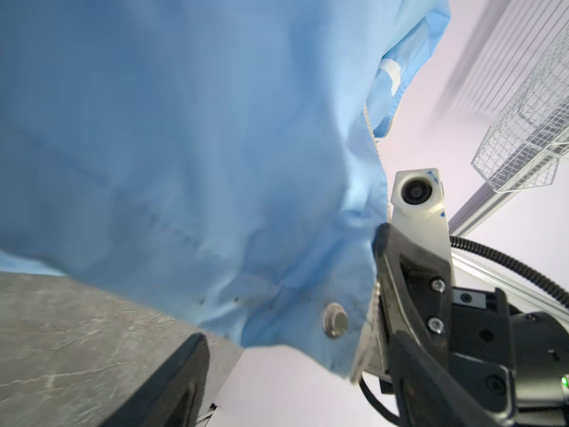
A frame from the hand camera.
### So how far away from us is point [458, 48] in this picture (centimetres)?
~42.9 centimetres.

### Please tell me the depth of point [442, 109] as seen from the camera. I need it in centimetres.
~51.8 centimetres.

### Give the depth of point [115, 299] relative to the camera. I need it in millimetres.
~192 millimetres.

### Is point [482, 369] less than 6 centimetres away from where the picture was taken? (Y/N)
N.

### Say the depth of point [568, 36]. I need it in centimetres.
~34.2 centimetres.

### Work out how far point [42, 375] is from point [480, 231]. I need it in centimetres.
~87.5 centimetres.

